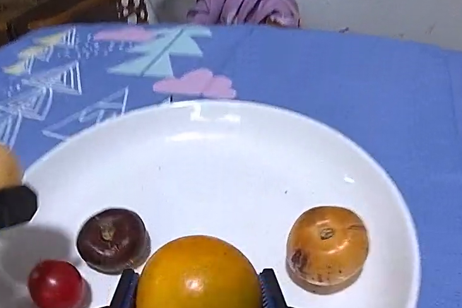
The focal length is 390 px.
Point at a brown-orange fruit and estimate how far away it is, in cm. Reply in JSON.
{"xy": [327, 248], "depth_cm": 18.6}
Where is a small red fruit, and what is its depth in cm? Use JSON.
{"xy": [54, 287], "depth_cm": 19.1}
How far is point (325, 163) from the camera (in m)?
0.26
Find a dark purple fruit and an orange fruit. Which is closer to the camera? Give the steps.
Dark purple fruit: at (113, 239), depth ≈ 21.8 cm
Orange fruit: at (198, 298), depth ≈ 9.9 cm
Depths: 9.9 < 21.8
Answer: orange fruit
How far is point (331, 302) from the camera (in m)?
0.20
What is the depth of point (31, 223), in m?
0.25
